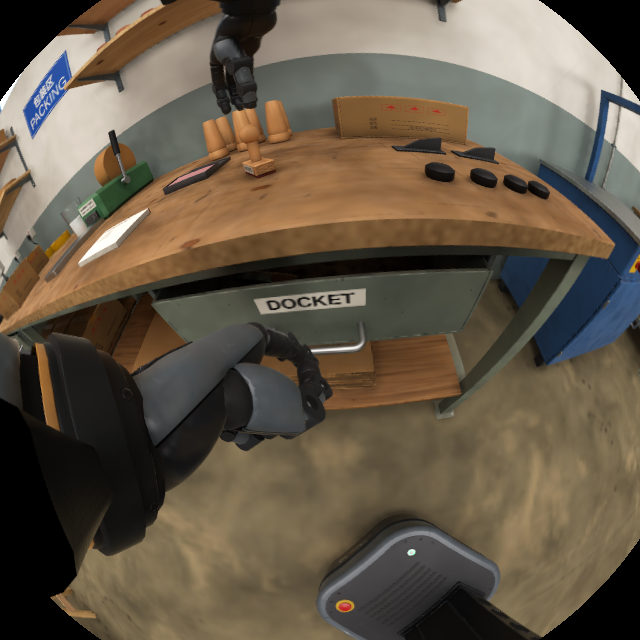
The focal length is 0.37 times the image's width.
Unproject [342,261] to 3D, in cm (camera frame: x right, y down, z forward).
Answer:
(4.1, -10.7, 41.6)

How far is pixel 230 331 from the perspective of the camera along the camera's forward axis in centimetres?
10.5

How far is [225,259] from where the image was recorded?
0.624ft

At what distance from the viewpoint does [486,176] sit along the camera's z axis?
7.22 inches

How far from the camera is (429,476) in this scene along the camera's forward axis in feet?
2.129

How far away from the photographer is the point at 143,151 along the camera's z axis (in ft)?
1.920

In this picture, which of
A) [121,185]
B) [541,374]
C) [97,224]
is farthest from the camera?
[541,374]

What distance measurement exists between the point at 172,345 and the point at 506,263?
1.654 meters

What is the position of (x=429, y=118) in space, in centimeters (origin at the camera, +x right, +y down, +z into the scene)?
(23.6, -43.5, 33.1)

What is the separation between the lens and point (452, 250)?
0.207m

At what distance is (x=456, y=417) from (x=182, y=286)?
0.979 m

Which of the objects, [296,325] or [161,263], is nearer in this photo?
[161,263]

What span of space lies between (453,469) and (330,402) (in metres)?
0.558

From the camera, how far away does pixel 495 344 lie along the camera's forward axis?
1.421ft

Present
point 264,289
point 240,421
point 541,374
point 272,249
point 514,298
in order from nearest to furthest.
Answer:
point 240,421, point 272,249, point 264,289, point 541,374, point 514,298

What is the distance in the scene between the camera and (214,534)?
575mm

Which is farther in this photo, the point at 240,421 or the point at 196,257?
the point at 196,257

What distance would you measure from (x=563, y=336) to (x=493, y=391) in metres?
0.409

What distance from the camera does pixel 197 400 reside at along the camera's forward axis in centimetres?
6.0

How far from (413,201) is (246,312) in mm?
212

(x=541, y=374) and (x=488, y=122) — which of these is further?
(x=541, y=374)

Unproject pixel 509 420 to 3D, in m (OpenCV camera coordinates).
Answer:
(0.797, 0.423, 0.690)

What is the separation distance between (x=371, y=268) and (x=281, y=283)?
215 millimetres
